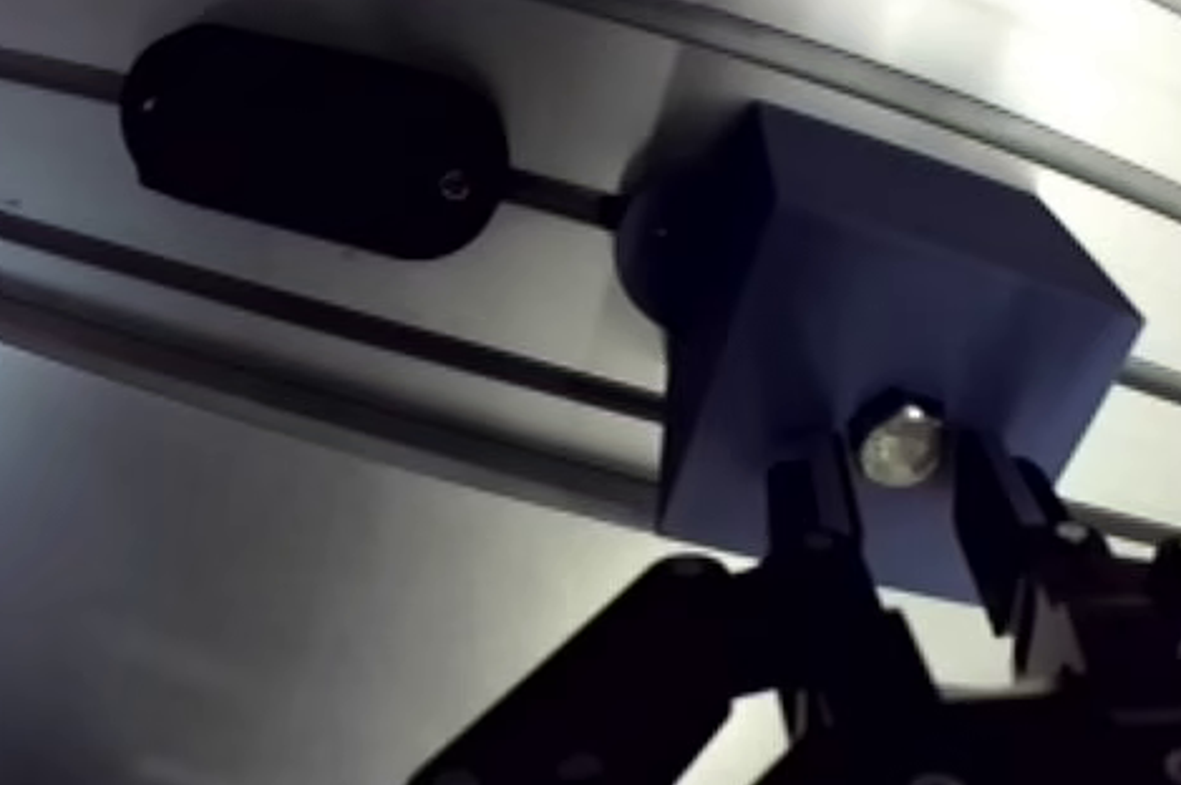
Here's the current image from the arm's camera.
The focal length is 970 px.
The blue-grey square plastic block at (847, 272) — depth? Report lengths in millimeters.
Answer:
The blue-grey square plastic block at (847, 272) sits about 167 mm away.
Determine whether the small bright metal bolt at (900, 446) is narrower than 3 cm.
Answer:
yes
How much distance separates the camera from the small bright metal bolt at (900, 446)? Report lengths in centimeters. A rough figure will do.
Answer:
Its depth is about 18 cm.
